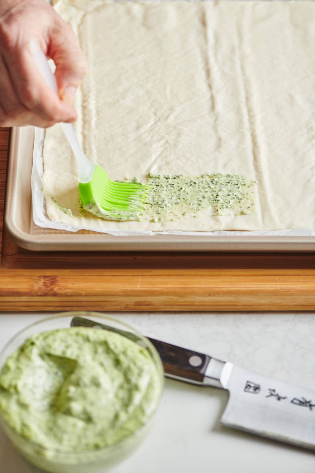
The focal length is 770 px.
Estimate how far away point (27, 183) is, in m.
0.66
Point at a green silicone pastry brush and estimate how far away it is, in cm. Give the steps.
Pixel: (94, 175)
Edge pixels: (31, 44), (124, 219)
Size in pixels = sqrt((124 - 31)^2 + (219 - 44)^2) = 198 px
Real size ≈ 16.4 cm
Depth = focal length * real size / size in pixels = 770 * 16.4 / 198 = 63.8 cm
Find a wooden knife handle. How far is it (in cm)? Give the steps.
Pixel: (181, 362)
Edge pixels: (148, 337), (204, 374)
Size in pixels = sqrt((204 - 148)^2 + (374 - 337)^2) = 67 px
Real size ≈ 4.6 cm
Depth = focal length * real size / size in pixels = 770 * 4.6 / 67 = 52.9 cm
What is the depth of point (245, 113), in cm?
72.9
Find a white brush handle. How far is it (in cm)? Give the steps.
Pixel: (66, 127)
Edge pixels: (32, 39), (88, 181)
Size in pixels = sqrt((88 - 32)^2 + (181 - 39)^2) = 153 px
Real size ≈ 12.0 cm
Depth = focal length * real size / size in pixels = 770 * 12.0 / 153 = 60.4 cm
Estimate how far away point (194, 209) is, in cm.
65.2
